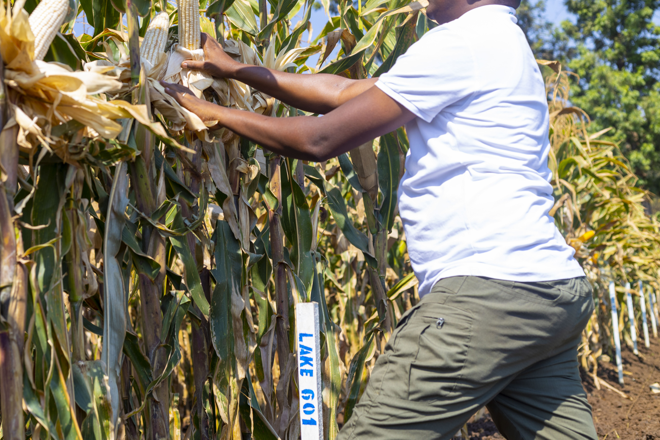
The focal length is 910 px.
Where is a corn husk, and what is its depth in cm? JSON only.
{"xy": [57, 88], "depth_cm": 158.3}
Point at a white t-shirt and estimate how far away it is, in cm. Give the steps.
Location: (477, 154)
Opposite edges: (459, 17), (492, 276)
Span in the image = √((492 - 459)² + (276 - 17)²) = 261 px
Real span ≈ 51.8 cm
Depth = focal length · real span / span in the image = 910 · 51.8 / 261 = 180.6 cm
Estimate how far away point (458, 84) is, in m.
1.787
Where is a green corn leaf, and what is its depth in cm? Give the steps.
Location: (115, 281)
Opposite edges: (111, 412), (121, 162)
Span in the image = √((121 - 111)² + (412 - 162)²) = 250 px
Real span ≈ 49.8 cm
Depth = focal length · real span / span in the image = 910 · 49.8 / 250 = 181.3 cm
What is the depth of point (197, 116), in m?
1.885
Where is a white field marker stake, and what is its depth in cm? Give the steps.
Location: (615, 332)
Opposite edges: (611, 281), (621, 385)
Span in the image = √((621 - 611)² + (385 - 281)²) = 104 px
Real span ≈ 55.0 cm
Depth = focal length · real span / span in the image = 910 · 55.0 / 104 = 481.2 cm
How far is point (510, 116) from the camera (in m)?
1.801
